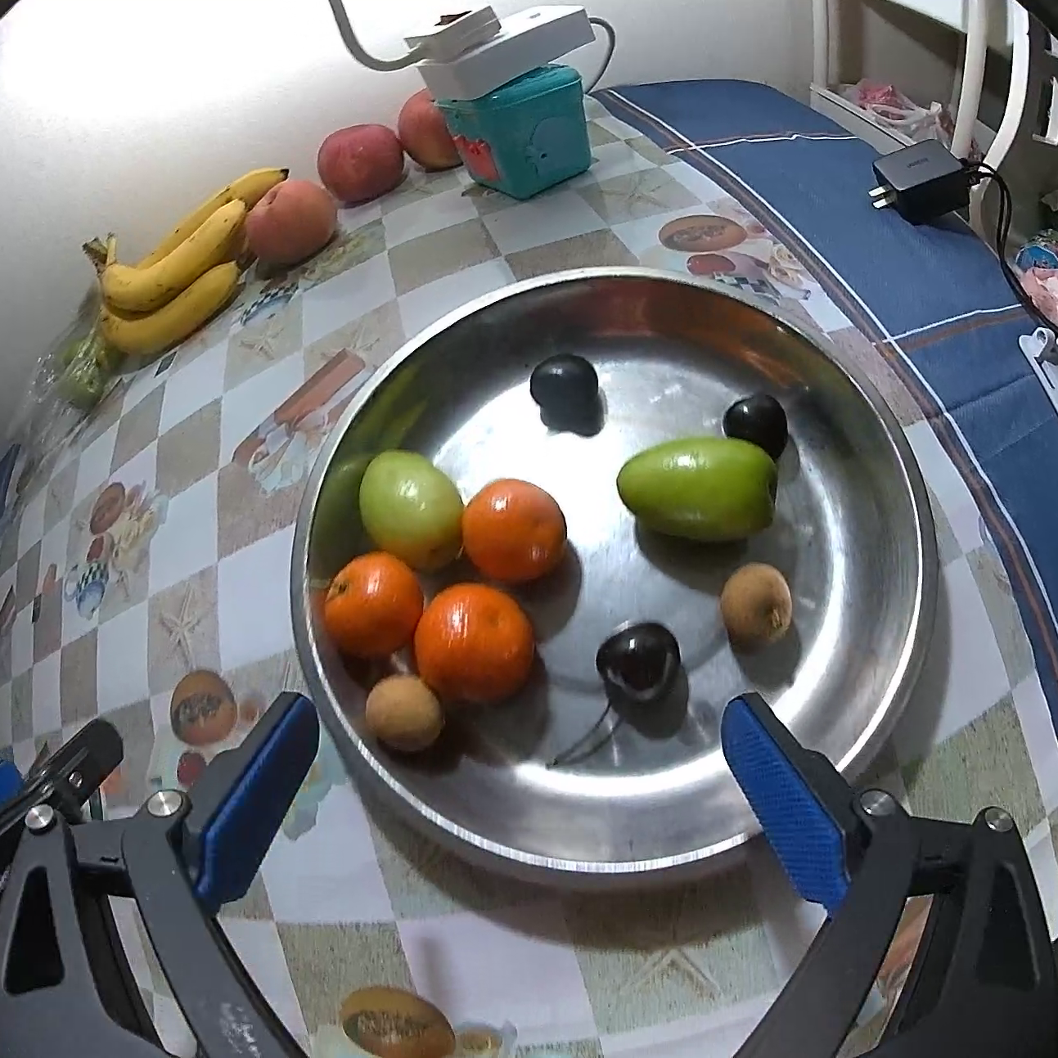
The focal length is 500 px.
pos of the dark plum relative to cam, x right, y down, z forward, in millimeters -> [90, -49, 168]
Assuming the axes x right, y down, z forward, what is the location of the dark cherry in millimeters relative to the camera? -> [39, 33, 154]
